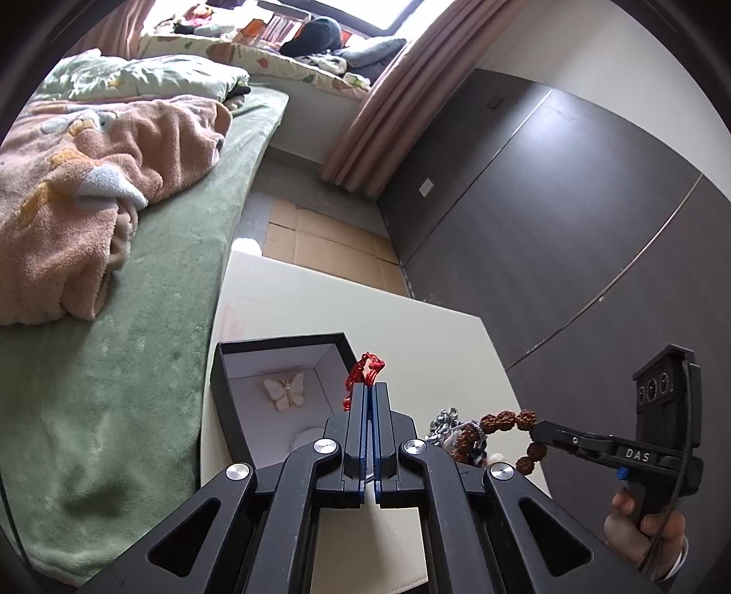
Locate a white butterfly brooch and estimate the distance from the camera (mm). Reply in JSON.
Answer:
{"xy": [283, 390], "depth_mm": 226}

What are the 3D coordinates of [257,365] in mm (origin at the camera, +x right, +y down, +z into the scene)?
(-86, 37, 206)

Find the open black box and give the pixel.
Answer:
(241, 411)

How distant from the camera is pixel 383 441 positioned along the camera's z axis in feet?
0.274

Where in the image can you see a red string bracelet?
(365, 373)

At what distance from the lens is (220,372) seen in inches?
6.22

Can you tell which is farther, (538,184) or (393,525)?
(538,184)

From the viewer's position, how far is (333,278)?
0.359 m

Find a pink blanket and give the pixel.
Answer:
(82,182)

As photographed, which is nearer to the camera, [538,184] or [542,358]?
[542,358]

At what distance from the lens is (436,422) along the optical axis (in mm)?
293

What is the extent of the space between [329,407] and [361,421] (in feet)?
0.516

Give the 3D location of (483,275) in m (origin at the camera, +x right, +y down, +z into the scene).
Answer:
(0.417, -0.154, 0.953)

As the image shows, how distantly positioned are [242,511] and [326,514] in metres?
0.163

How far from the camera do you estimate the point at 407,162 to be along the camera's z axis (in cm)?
157.1

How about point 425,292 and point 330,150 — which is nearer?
point 425,292

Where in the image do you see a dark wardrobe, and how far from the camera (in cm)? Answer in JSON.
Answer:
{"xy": [570, 219], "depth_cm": 66.2}

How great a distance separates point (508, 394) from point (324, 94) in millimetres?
1672

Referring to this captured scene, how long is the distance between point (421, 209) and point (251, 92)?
1.015m

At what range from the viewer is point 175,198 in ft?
0.947

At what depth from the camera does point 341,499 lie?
0.217ft

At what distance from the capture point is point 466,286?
101.7cm
